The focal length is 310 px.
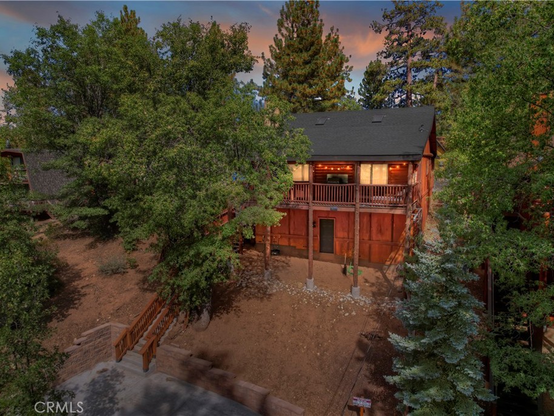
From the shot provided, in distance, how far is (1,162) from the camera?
33.7 feet

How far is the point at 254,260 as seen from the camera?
18835mm

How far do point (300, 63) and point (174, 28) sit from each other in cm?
1355

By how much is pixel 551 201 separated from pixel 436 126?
26150 millimetres

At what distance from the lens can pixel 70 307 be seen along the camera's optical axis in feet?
46.9

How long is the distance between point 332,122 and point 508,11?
10153 mm

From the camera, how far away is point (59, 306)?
14272 mm

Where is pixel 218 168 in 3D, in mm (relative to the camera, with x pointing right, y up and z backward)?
(-2227, 1496, -11676)

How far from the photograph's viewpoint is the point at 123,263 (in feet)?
58.8

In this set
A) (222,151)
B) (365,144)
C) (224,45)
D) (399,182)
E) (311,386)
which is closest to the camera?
(311,386)

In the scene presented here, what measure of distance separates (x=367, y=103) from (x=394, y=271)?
26.6 metres

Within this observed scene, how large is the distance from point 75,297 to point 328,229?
45.2 feet

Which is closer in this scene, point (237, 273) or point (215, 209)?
point (215, 209)

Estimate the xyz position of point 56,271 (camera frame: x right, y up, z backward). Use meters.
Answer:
(-12.17, -3.54, -17.20)

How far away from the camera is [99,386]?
11492 millimetres

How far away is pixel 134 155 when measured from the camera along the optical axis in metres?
11.5

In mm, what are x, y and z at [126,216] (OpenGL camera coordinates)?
(-6193, -351, -12737)

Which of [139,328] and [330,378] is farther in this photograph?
[139,328]

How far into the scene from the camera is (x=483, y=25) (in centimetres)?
1002

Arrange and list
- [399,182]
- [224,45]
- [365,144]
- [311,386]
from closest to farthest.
[311,386], [365,144], [399,182], [224,45]

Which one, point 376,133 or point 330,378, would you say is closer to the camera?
point 330,378

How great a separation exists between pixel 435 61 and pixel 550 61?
27278 mm

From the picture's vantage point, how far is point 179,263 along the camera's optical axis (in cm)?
1149
